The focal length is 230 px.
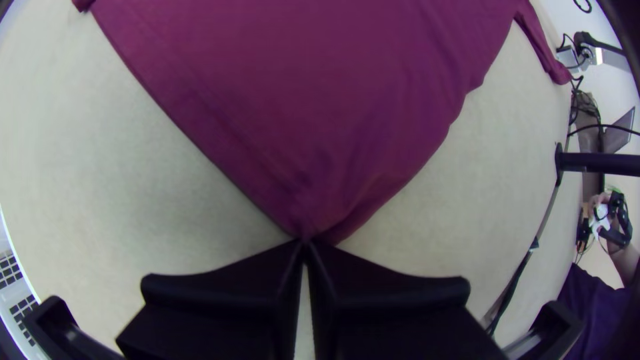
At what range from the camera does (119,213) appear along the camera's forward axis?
0.099 meters

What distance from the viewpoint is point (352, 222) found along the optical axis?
121mm

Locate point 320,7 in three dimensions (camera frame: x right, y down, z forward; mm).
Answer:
(10, -110, 112)

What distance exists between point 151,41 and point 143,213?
0.102m

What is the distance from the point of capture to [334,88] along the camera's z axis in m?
0.117

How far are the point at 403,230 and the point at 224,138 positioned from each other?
113 mm

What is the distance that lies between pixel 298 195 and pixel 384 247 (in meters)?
0.059

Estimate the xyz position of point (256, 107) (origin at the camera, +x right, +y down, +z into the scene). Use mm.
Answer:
(-24, -39, 111)

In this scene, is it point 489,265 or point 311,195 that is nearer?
point 311,195

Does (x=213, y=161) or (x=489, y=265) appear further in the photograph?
(x=489, y=265)

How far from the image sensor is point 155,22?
0.310 feet

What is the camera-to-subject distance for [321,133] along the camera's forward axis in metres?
0.117

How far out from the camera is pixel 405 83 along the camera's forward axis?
0.122 m

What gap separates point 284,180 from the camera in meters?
0.115

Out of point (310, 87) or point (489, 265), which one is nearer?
point (310, 87)

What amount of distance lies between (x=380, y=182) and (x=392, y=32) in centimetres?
10.2

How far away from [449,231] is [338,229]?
84mm

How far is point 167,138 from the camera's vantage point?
0.103m

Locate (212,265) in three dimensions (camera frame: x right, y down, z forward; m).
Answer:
(-0.049, 0.043, 0.110)

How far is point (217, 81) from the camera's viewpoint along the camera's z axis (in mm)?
106

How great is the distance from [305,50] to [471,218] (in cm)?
16.1
